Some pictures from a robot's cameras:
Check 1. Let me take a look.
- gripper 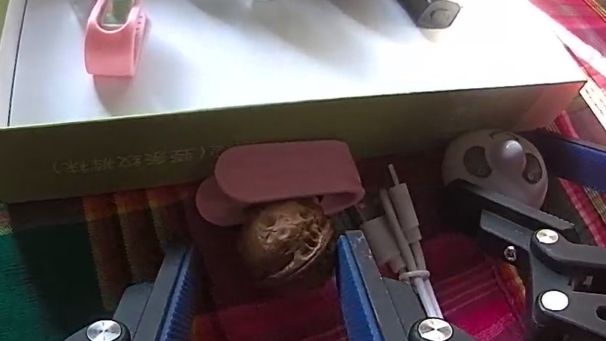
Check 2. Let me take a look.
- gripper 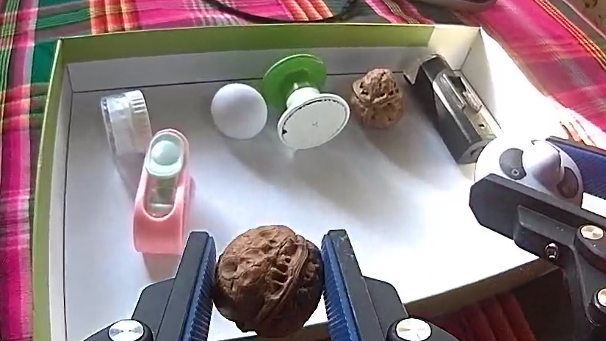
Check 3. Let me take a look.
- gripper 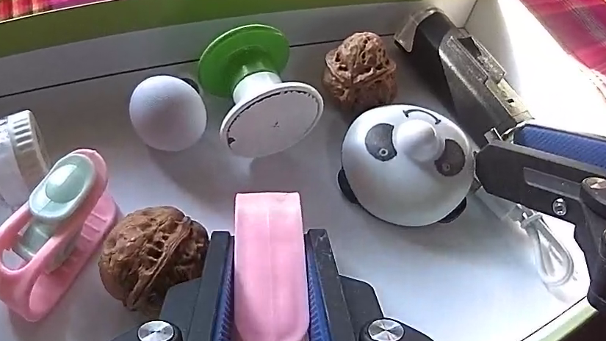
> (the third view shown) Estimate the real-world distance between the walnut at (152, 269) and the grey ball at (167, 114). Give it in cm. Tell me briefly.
Around 5.2 centimetres.
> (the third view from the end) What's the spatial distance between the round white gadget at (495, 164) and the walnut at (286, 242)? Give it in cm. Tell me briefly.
Around 8.6 centimetres, point to point.
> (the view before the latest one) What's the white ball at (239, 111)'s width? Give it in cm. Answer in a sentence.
It measures about 2.6 centimetres.
